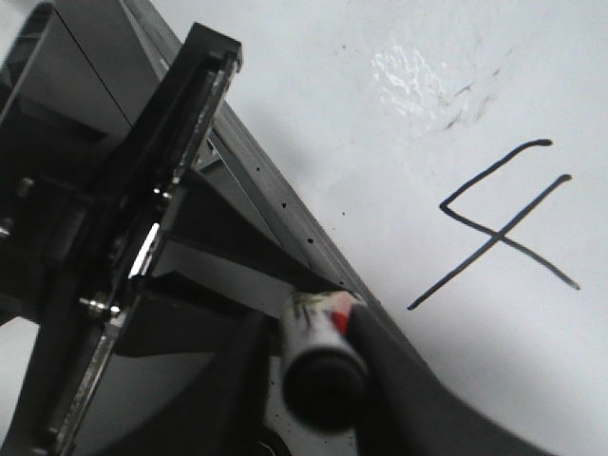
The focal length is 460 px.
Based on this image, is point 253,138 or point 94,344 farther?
point 253,138

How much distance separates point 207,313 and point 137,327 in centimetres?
2.1

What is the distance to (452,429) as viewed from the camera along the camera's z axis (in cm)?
6.5

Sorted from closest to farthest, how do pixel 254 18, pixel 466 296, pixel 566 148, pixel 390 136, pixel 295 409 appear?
pixel 295 409
pixel 566 148
pixel 466 296
pixel 390 136
pixel 254 18

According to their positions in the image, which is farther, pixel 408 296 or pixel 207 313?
pixel 408 296

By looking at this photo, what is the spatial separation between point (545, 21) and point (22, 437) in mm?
240

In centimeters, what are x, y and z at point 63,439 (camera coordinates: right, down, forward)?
(-7.8, 7.1, 15.0)

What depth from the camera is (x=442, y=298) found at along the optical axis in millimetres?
222

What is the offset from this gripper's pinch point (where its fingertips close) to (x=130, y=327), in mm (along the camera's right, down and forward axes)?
(-53, 1, 22)

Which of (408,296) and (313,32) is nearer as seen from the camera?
(408,296)

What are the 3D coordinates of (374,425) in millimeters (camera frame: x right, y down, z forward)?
(12, 37, 84)

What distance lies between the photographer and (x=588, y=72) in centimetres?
18.0

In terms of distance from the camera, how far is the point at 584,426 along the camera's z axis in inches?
7.25

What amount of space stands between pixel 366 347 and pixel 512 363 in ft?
0.46

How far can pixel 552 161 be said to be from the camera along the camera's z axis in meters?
0.19

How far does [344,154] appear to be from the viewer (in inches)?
10.11

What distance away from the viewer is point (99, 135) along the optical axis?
14.4cm

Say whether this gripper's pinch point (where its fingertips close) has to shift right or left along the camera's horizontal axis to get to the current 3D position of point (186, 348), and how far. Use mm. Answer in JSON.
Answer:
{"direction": "left", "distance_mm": 39}

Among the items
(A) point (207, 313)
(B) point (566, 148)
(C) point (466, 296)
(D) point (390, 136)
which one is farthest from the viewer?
(D) point (390, 136)

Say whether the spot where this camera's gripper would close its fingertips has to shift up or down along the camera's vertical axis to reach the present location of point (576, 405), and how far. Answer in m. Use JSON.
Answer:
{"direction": "down", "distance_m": 0.042}

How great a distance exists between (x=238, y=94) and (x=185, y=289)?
0.630 ft

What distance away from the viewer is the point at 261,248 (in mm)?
150

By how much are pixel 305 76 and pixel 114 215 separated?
0.552 feet

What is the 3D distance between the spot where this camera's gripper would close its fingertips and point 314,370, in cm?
2.9

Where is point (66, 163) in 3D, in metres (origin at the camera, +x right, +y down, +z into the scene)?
(-0.070, -0.016, 0.136)

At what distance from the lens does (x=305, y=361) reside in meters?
0.09
